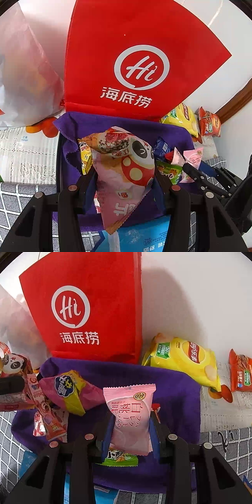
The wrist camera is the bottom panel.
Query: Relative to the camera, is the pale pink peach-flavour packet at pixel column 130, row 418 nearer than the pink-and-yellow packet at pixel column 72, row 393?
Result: yes
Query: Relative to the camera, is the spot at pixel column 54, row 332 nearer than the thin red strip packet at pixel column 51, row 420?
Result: no
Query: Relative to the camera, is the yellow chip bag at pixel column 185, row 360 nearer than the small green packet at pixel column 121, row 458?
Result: no
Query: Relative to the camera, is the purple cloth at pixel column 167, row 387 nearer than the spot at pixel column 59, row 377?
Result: no
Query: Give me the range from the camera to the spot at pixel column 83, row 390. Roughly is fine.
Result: It's roughly 7 in from the lens.
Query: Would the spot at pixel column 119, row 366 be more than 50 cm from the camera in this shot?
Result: no
